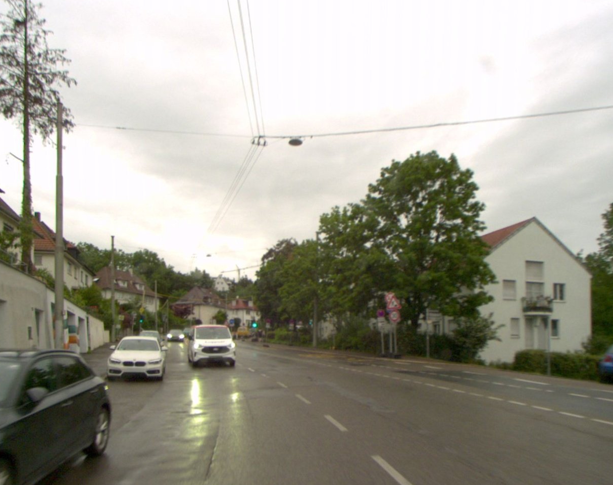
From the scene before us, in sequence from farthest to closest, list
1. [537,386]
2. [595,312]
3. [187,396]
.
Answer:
[595,312]
[537,386]
[187,396]

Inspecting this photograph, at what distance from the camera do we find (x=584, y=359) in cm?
2792

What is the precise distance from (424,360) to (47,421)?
74.5 feet

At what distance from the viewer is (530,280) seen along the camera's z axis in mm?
33859

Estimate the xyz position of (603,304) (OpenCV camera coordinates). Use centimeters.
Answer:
(2263, 492, 3605)

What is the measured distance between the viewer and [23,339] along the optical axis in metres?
14.0

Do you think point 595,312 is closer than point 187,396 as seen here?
No

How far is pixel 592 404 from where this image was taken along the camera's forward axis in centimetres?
1006

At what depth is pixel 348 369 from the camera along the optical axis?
19.1 m

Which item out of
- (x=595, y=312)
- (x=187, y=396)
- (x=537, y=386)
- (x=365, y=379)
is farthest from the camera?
(x=595, y=312)

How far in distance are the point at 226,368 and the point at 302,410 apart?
35.8 ft

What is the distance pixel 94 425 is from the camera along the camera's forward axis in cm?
543

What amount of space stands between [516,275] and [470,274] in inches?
362

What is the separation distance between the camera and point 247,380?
15211 millimetres

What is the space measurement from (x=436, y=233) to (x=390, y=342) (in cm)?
707

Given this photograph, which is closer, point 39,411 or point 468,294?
point 39,411

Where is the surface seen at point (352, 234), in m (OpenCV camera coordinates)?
(2.75, -0.32, 29.27)

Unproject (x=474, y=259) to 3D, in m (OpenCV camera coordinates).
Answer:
(8.95, 1.09, 25.47)

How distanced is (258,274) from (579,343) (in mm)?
39035

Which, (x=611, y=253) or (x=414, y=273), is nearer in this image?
(x=414, y=273)

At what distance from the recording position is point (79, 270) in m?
53.5

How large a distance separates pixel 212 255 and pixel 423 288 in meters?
22.6

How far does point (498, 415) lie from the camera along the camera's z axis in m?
8.70
